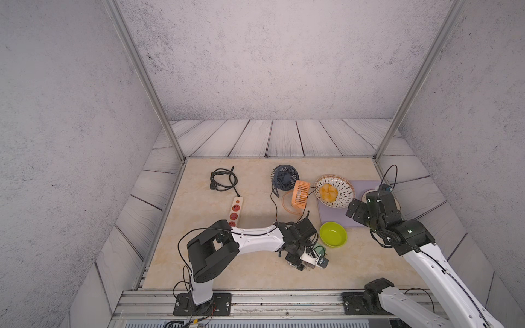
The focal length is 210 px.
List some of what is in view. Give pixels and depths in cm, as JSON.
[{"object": "dark blue desk fan", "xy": [284, 177], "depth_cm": 101.9}, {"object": "aluminium mounting rail", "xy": [317, 304], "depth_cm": 75.9}]
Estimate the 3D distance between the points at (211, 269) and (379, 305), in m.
0.538
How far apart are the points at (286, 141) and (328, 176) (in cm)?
30.5
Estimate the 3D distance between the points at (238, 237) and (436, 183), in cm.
84.5
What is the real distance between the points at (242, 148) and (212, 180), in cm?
27.7
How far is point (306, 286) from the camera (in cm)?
78.9
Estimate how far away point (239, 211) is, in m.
0.969
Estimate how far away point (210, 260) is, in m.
0.460
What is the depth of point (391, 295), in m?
0.602
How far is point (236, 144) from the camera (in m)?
1.204
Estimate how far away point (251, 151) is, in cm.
124.2
